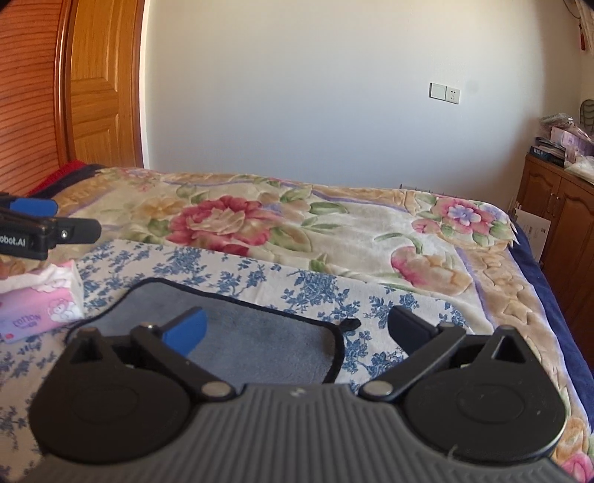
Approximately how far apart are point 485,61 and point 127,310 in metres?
1.784

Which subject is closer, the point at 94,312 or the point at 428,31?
the point at 94,312

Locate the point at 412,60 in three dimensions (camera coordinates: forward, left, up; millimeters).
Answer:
(1123, -599, 961)

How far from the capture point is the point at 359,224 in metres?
0.631

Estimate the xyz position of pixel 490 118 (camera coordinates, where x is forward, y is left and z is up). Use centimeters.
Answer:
(113.5, -106.7, 69.2)

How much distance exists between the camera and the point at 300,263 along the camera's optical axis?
18.08 inches

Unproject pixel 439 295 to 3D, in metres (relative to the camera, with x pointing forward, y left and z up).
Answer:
(0.395, -0.226, -0.083)

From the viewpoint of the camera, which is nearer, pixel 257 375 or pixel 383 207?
pixel 257 375

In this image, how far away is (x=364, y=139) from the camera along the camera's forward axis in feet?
4.604

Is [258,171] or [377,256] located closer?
[377,256]

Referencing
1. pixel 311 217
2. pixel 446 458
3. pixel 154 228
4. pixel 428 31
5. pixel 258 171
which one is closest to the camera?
pixel 446 458

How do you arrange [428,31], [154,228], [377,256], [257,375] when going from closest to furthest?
[257,375]
[377,256]
[154,228]
[428,31]

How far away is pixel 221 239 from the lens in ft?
1.765

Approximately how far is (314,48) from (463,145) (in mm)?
977

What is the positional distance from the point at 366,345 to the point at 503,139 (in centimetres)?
155.5

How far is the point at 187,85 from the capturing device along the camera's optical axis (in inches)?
57.44

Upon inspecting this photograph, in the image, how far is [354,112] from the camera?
1.349m

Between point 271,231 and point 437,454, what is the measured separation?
0.574 m

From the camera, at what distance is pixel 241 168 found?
5.444ft

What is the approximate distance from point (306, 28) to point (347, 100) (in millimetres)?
491

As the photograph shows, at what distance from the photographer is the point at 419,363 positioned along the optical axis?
65 mm

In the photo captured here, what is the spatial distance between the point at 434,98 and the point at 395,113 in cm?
24.4

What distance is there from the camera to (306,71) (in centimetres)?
129.3
